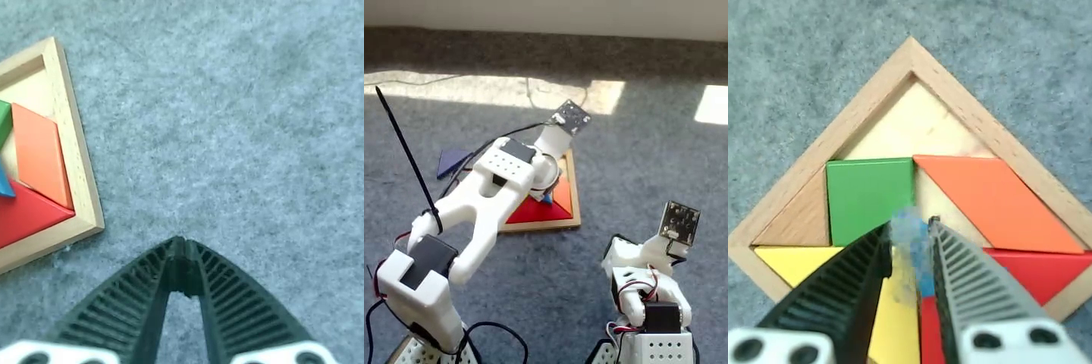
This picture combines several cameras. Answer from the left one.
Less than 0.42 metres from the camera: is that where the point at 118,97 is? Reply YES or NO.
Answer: YES
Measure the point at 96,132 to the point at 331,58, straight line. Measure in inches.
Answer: 4.9 inches
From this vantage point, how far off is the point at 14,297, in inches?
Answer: 6.9 inches
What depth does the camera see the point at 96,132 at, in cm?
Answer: 18.8 centimetres
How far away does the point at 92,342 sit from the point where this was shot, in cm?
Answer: 8.1 centimetres
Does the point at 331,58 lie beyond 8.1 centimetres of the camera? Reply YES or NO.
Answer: YES
